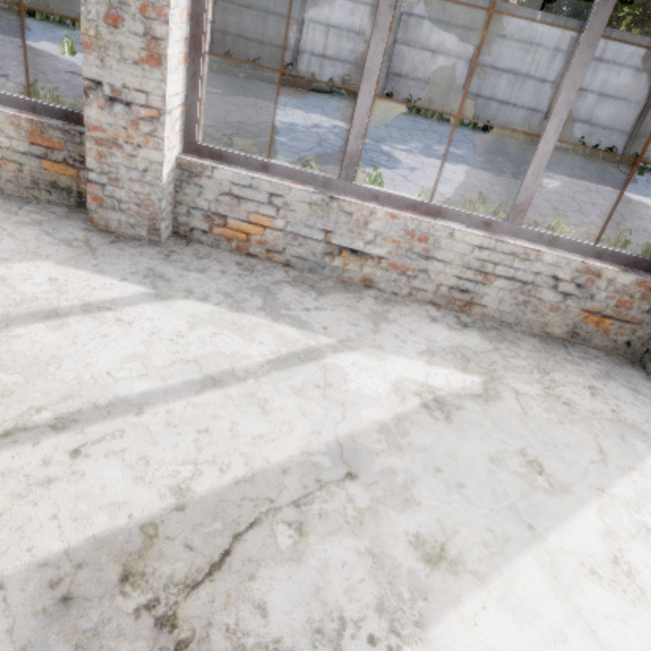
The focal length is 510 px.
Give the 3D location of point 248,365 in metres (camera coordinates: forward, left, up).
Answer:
(3.12, 0.46, -0.22)

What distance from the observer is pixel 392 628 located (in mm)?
2114

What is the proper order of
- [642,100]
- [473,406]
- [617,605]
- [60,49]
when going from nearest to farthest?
[617,605] → [473,406] → [60,49] → [642,100]

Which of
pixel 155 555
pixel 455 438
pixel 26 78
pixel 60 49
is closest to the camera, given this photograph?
pixel 155 555

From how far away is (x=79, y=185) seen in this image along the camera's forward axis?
4038 millimetres

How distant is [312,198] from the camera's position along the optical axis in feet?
12.3

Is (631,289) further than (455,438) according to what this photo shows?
Yes

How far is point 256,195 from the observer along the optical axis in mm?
3807

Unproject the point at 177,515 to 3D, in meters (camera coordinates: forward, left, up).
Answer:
(2.30, 0.63, -0.79)

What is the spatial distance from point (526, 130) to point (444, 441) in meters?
16.6

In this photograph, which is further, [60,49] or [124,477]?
[60,49]

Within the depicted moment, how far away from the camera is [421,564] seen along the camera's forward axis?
7.67 ft

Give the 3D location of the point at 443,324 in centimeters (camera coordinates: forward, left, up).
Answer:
(389, -91, 3)

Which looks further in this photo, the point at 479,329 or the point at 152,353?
the point at 479,329

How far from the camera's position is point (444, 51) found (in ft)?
50.8

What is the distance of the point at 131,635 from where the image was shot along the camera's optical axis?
193 cm

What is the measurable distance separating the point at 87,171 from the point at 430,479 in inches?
126

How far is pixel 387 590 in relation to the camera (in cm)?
222

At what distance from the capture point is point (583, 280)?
3720 mm

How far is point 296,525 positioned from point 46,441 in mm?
1215

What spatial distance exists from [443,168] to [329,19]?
7997mm

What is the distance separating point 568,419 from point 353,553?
178 centimetres

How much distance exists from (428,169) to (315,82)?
657cm
